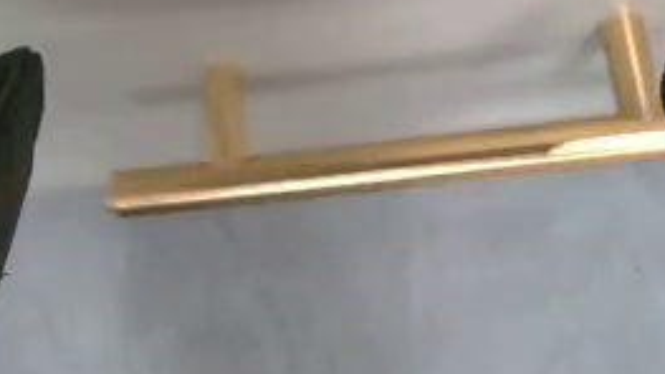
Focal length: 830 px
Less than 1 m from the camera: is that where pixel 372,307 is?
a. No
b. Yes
b
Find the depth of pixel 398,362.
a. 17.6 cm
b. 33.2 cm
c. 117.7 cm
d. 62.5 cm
d
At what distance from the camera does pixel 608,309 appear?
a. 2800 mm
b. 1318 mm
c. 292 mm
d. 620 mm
d
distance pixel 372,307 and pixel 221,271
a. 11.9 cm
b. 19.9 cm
a
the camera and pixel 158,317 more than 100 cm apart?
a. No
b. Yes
a
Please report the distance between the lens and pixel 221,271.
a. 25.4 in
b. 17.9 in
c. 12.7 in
a
